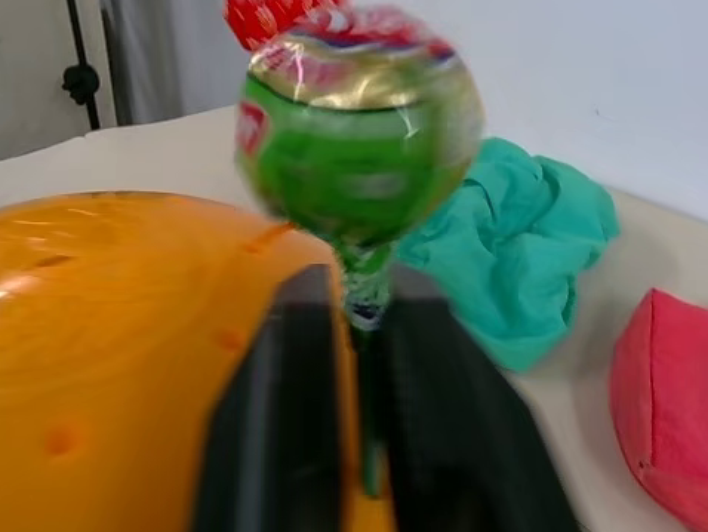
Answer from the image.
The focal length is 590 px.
the surface at (105,224) depth beyond the surface at (33,368): 1.3 inches
the surface at (360,251) camera distance: 3.0 inches
camera-nearest of the surface at (357,168) and the surface at (117,248): the surface at (357,168)
the surface at (633,380) range from camera: 12.9 inches
the surface at (353,54) camera range: 2.8 inches
true distance the surface at (105,224) to the surface at (33,368): 1.7 inches
the surface at (360,251) → the surface at (353,54) length: 1.0 inches
